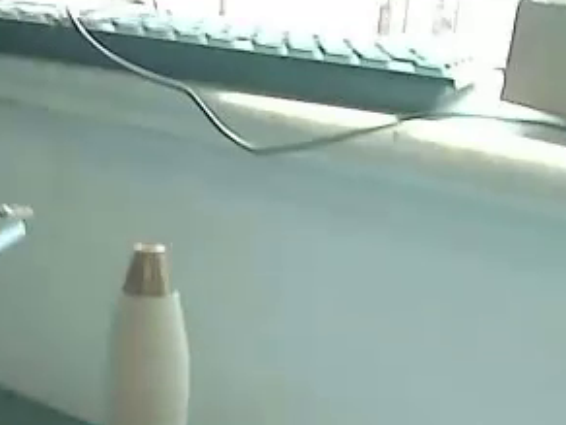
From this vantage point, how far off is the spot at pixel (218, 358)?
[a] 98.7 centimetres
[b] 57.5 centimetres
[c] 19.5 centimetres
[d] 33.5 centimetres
b
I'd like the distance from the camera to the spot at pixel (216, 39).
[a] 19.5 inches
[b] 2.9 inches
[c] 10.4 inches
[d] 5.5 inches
a
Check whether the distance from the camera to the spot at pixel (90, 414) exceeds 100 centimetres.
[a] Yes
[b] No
b
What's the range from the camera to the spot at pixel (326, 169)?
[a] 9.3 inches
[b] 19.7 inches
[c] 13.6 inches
b
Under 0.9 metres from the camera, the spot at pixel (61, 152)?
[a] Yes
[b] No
a
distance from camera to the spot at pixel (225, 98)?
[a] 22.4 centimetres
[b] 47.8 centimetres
b
